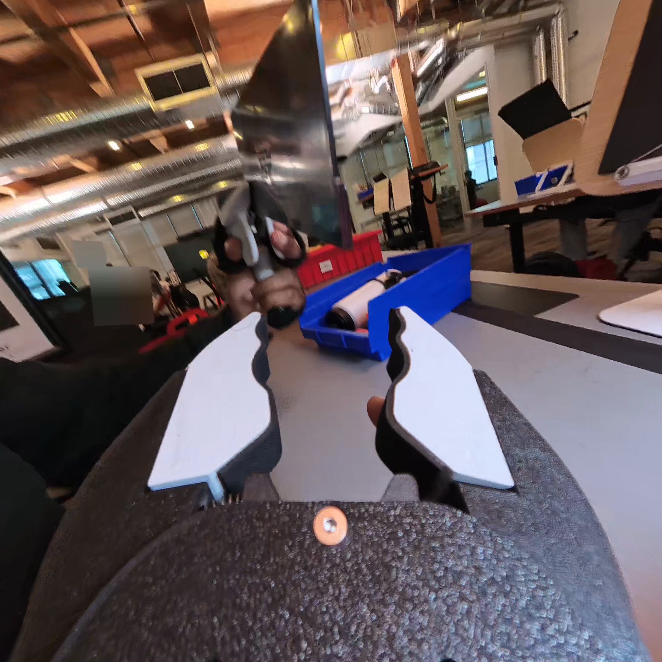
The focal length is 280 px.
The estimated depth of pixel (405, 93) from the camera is 3.902m.
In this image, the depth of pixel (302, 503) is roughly 0.052m.
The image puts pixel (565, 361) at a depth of 0.297m.
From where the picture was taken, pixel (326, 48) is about 3.165m away.
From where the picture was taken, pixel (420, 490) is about 0.068m away.
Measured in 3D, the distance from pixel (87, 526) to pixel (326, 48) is 4.506m.
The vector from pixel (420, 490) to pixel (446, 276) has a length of 0.469m.
